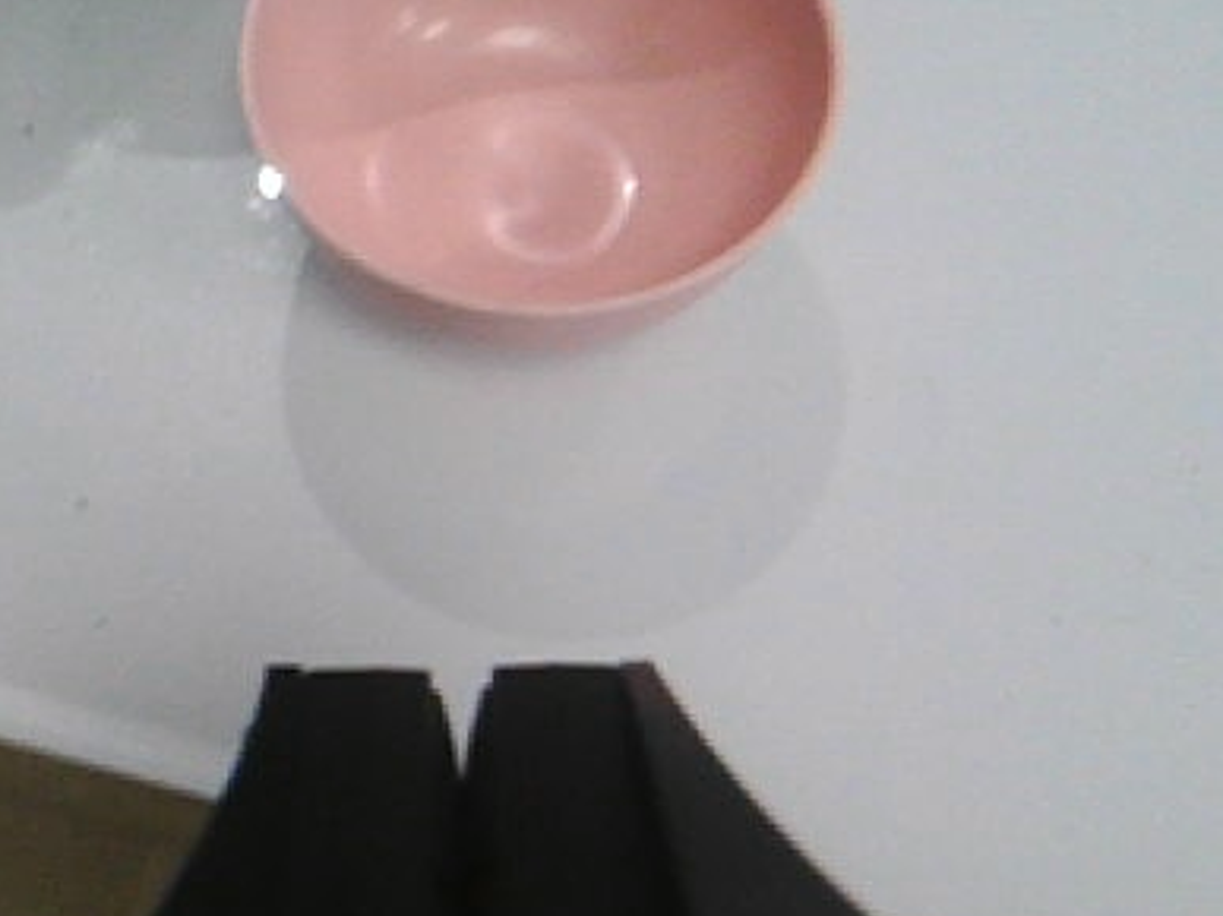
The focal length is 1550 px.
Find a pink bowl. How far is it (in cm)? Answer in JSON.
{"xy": [538, 61], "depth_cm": 39.5}
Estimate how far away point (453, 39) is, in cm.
39.0
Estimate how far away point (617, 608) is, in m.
0.354
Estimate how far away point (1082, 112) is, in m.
0.415
